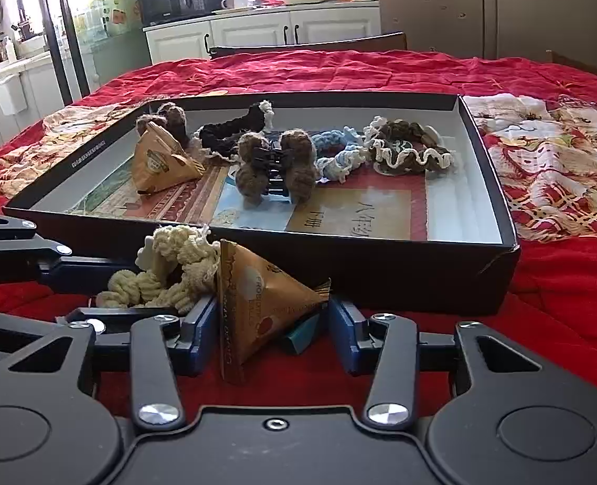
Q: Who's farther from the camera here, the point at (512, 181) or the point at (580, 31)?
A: Seen from the camera, of the point at (512, 181) and the point at (580, 31) the further one is the point at (580, 31).
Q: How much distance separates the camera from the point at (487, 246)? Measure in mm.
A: The range from the camera to the point at (487, 246) is 145 millimeters.
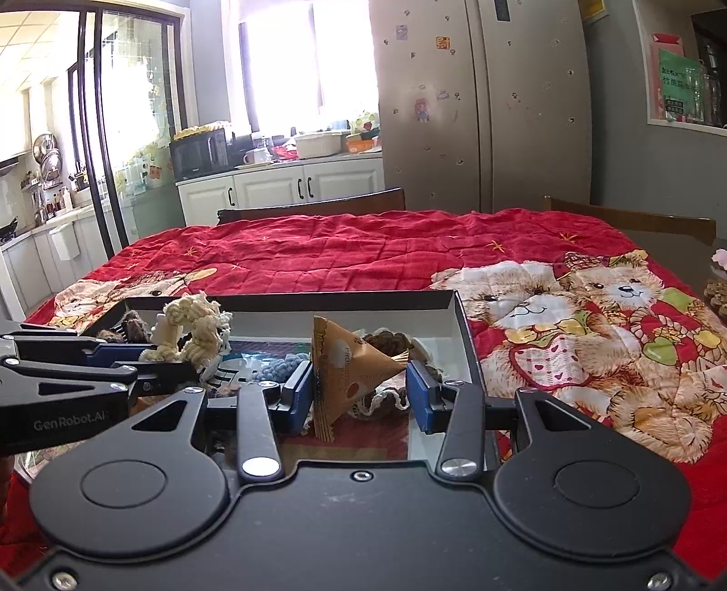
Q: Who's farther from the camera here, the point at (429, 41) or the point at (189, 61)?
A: Seen from the camera, of the point at (429, 41) and the point at (189, 61) the further one is the point at (189, 61).
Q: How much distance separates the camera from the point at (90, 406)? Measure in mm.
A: The range from the camera to the point at (90, 406) is 89 millimeters.
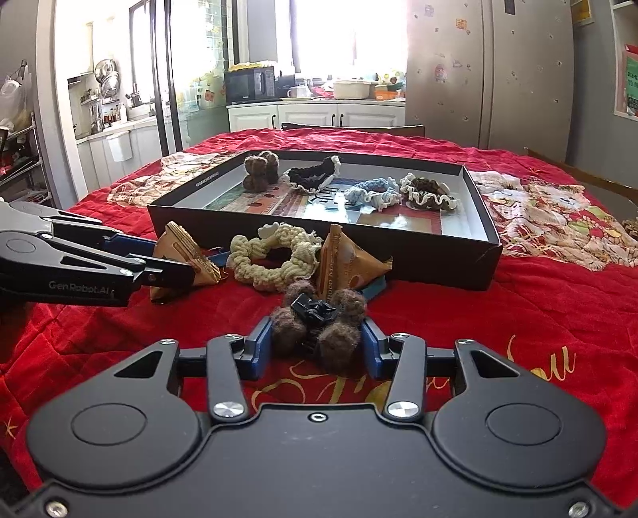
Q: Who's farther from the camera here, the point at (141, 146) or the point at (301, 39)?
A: Seen from the camera, of the point at (141, 146) and the point at (301, 39) the further one is the point at (141, 146).
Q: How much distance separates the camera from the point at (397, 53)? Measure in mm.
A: The range from the camera to the point at (397, 53) is 1784 millimeters.
